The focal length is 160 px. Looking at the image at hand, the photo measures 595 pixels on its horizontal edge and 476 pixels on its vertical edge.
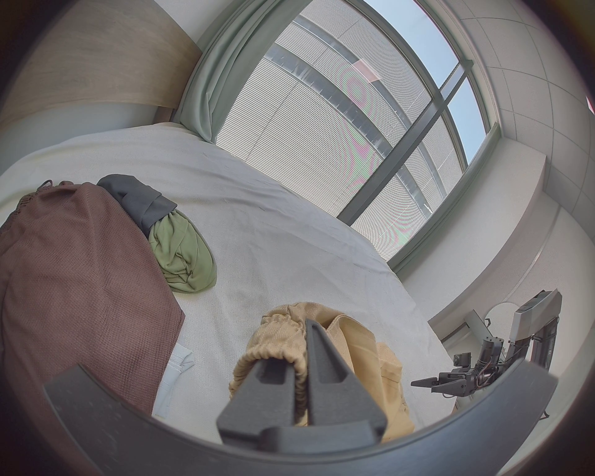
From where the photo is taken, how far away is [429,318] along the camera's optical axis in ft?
4.383

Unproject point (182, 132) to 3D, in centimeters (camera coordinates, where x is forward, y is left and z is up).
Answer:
(62.8, 60.0, 55.2)

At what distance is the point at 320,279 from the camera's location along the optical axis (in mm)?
444

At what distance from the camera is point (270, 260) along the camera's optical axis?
37.3 centimetres

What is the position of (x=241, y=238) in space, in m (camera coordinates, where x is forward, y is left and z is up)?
(0.366, 0.130, 0.000)

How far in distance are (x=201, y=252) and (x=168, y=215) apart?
9.3 cm

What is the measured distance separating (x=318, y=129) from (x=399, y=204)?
3.614ft

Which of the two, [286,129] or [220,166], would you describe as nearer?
[220,166]

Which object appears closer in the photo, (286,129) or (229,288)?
(229,288)

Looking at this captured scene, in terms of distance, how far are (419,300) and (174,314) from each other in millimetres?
2170

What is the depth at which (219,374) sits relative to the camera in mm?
143

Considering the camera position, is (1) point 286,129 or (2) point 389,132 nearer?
(1) point 286,129

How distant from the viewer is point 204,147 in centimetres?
69.5

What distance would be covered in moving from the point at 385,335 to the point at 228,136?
4.365 ft

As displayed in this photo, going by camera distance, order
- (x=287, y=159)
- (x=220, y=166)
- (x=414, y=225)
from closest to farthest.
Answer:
(x=220, y=166)
(x=287, y=159)
(x=414, y=225)

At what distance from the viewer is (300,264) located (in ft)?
1.448

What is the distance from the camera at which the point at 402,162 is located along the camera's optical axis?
3.878 feet

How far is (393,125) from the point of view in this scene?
110.3 cm

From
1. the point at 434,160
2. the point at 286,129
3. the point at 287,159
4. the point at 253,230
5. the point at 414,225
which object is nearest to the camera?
the point at 253,230

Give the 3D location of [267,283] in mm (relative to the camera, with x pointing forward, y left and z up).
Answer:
(311, 59, -91)

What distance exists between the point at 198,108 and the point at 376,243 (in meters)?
1.979

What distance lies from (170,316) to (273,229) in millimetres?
380

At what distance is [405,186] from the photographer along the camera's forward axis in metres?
1.364
